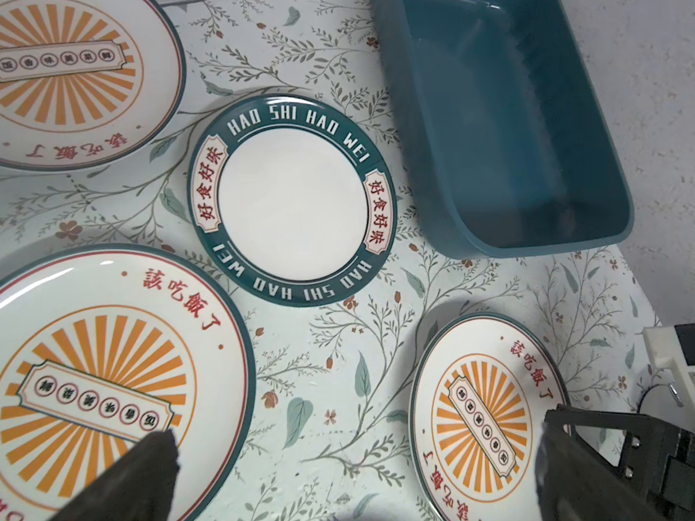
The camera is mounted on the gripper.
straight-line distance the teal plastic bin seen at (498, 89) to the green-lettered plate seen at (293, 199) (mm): 310
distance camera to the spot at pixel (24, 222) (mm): 265
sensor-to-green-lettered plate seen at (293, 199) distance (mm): 340
